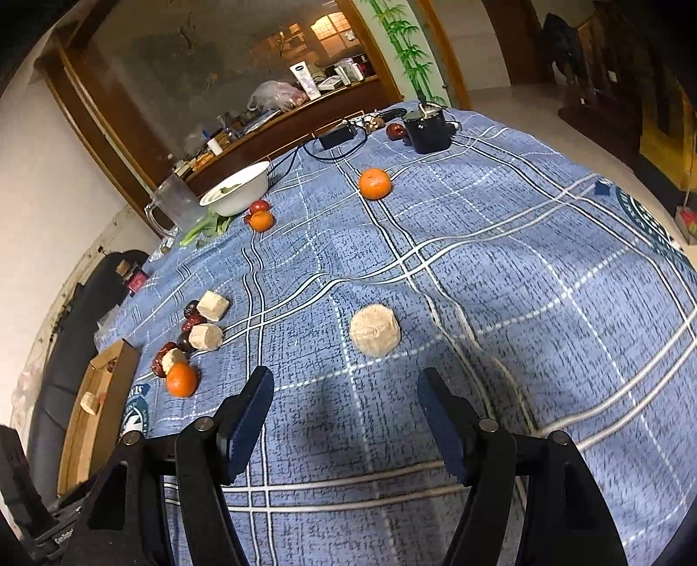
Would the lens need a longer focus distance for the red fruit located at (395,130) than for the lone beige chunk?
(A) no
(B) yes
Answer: B
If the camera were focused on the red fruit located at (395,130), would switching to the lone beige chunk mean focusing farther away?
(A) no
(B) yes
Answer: A
